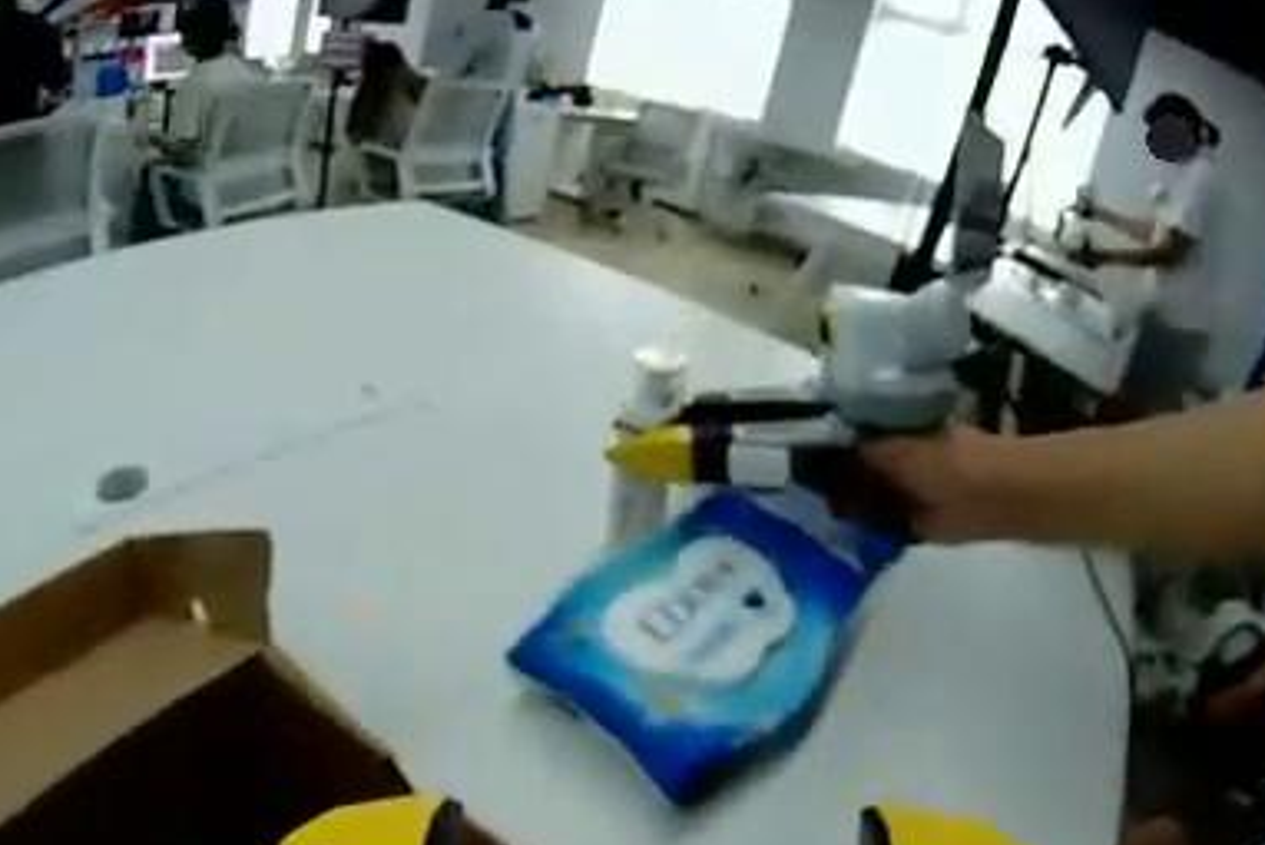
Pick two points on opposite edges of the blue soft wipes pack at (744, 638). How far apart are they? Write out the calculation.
Actual span ~ 12.3 cm
Edges: (635, 548), (819, 700)
Span in pixels = sqrt((819 - 635)**2 + (700 - 548)**2) = 239 px
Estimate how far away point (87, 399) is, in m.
0.43
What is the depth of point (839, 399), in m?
0.36
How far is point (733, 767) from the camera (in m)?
0.31
